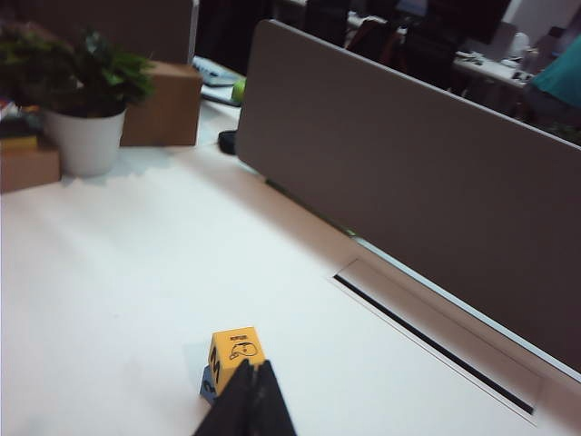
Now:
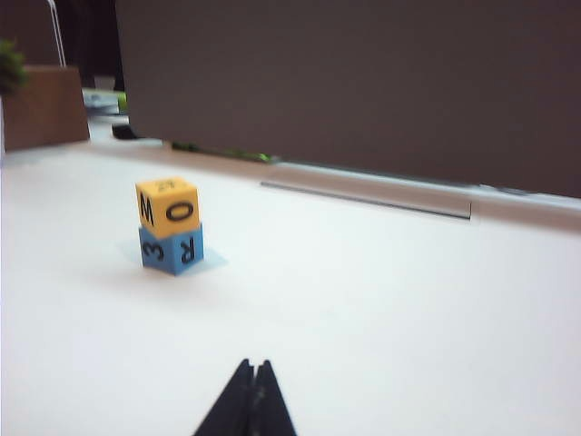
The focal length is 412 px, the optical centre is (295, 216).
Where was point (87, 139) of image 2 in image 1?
[193, 144]
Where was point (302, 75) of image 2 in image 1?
[414, 183]
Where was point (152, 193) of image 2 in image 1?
[223, 358]
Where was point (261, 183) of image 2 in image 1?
[336, 277]
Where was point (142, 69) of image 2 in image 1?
[260, 104]
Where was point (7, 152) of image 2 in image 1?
[120, 148]
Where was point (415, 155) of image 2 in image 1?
[503, 307]
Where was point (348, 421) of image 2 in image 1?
out of view
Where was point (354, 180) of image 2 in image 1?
[431, 297]
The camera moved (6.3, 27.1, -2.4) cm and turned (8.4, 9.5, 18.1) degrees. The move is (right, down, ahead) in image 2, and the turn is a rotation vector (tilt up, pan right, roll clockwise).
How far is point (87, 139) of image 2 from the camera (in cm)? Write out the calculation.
In image 1: (193, 144)
Lens distortion: small
Corrected for the turn = (193, 144) rotated by (-8.4, -9.5, -18.1) degrees = (110, 250)
Parallax in y = 250 - 139 = 111 px
Pixels from centre = 250 - 216 = 34 px
Depth = (focal length * move down - pixels from centre * move ahead) / parallax = (412 * 27.1 - 34 * (-2.4)) / 111 = (11165.2 - (-81.6)) / 111 = 11246.8 / 111 = 101.3 cm
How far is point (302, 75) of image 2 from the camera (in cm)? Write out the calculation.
In image 1: (414, 183)
Lens distortion: small
Corrected for the turn = (414, 183) rotated by (-8.4, -9.5, -18.1) degrees = (337, 219)
Parallax in y = 219 - 75 = 144 px
Pixels from centre = 219 - 216 = 3 px
Depth = (focal length * move down - pixels from centre * move ahead) / parallax = (412 * 27.1 - 3 * (-2.4)) / 144 = (11165.2 - (-7.2)) / 144 = 11172.4 / 144 = 77.6 cm
